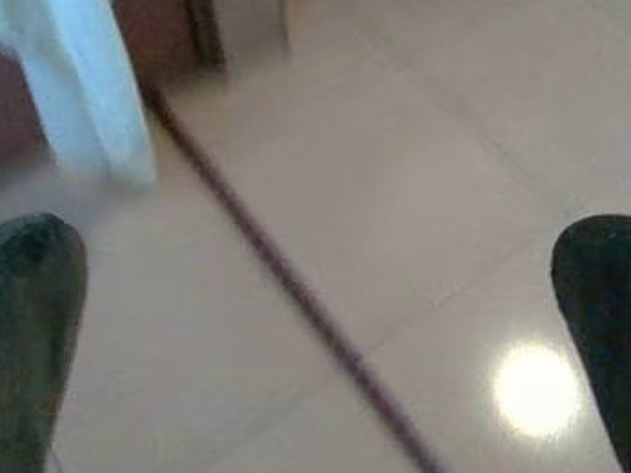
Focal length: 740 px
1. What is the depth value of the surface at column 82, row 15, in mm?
Around 575 mm.
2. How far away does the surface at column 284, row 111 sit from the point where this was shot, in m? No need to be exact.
The camera is 0.92 m from the surface at column 284, row 111.
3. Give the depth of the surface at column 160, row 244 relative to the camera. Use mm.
Maybe 852 mm.
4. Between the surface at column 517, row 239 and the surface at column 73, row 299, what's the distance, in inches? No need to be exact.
That's roughly 30 in.
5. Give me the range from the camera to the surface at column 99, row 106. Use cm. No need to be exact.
69 cm.
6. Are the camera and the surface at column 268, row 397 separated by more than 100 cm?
No.
